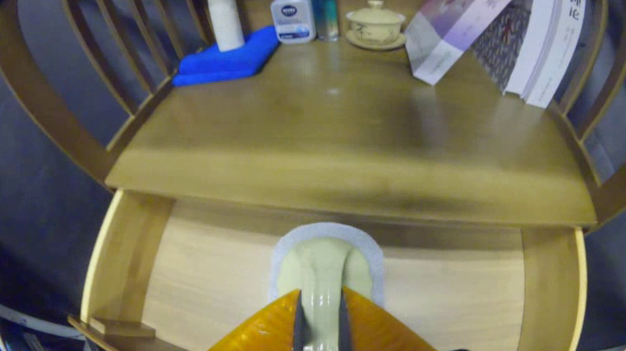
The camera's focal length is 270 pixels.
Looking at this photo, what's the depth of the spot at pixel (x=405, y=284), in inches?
9.9 in

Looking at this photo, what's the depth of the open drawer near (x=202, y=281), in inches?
10.8 in

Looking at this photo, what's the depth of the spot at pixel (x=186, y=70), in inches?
12.9 in

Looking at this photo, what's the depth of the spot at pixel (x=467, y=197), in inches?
7.2 in

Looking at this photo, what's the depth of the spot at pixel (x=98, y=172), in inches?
9.3 in

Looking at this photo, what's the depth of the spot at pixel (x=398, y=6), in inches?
12.5 in

